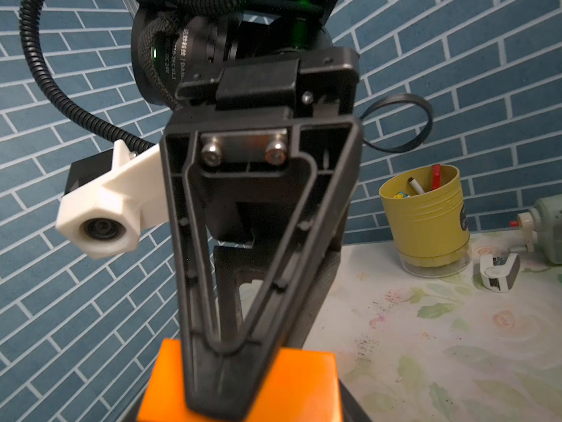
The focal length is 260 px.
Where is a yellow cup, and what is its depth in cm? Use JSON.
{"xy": [423, 211], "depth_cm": 41.9}
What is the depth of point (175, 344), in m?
0.08
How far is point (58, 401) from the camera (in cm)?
48.7
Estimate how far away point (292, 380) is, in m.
0.07
